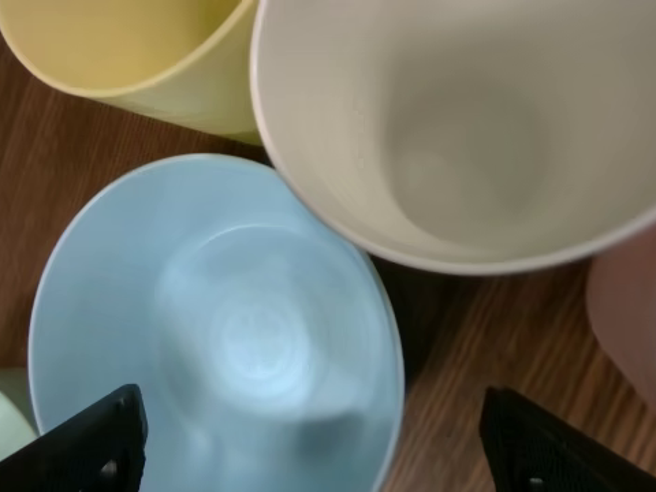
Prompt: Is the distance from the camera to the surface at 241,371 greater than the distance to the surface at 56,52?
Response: yes

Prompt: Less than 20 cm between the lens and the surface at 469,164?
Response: yes

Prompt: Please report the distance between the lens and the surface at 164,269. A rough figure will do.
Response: ~17 cm

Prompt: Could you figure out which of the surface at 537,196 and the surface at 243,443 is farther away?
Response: the surface at 243,443

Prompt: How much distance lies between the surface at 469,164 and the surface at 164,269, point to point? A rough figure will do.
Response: ~12 cm

